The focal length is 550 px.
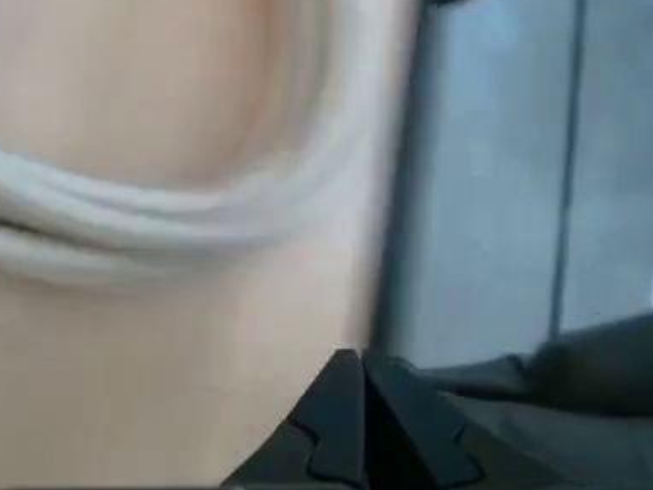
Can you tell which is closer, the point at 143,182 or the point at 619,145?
the point at 143,182

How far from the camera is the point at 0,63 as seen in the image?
0.106m

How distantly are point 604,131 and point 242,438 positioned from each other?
8.034 feet

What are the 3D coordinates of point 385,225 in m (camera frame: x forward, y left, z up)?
(0.174, -0.018, 0.006)

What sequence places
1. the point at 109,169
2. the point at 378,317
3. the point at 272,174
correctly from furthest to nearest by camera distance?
the point at 378,317 > the point at 272,174 > the point at 109,169

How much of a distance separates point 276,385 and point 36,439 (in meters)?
0.058

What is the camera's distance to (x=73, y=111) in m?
0.115

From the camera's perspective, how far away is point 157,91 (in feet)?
0.419

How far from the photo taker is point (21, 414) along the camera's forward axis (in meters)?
0.100

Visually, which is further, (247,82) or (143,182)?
(247,82)

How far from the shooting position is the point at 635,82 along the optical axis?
2510mm

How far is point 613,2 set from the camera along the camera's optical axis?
2.447m

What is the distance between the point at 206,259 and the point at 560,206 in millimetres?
2012

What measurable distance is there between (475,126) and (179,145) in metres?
1.641

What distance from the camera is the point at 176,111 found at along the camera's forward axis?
130mm

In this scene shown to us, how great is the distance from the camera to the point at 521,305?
5.681ft

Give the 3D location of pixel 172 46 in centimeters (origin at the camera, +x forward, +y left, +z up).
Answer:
(13.2, 3.7, 4.7)

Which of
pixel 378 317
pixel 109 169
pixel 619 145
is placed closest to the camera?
pixel 109 169

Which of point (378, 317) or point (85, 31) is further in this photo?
point (378, 317)

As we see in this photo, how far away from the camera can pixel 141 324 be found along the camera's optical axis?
0.118 m

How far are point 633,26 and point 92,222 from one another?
9.856 ft

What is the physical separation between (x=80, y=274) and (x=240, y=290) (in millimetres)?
39

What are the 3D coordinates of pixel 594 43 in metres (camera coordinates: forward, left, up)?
(2.279, -1.071, 0.807)
